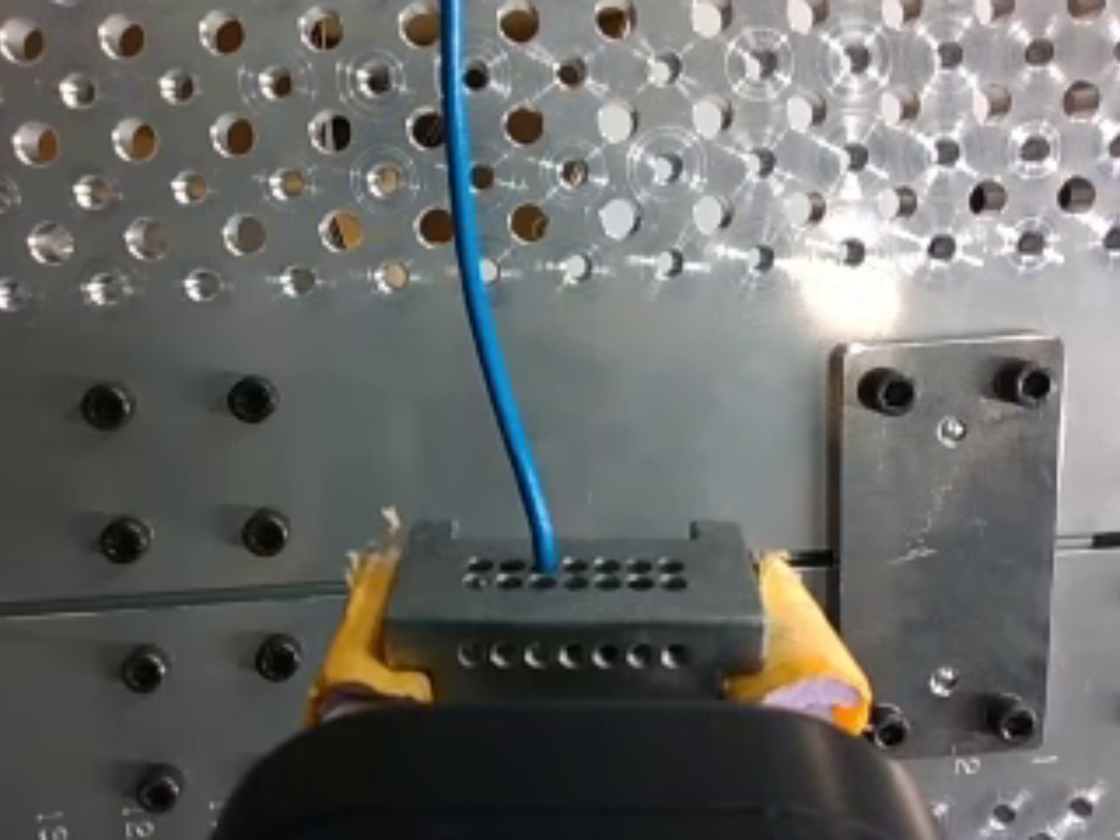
The small bolted plate located at (946,540) is fixed in place; which horizontal direction should the grey connector be shifted to reach it?
A: right B: left
A

Is the small bolted plate located at (946,540) more than 0.023 m wide from edge to edge?
A: No B: Yes
B

which direction in depth does the grey connector travel to get to the small bolted plate located at (946,540): farther from the camera or closer to it?
A: farther B: closer
A

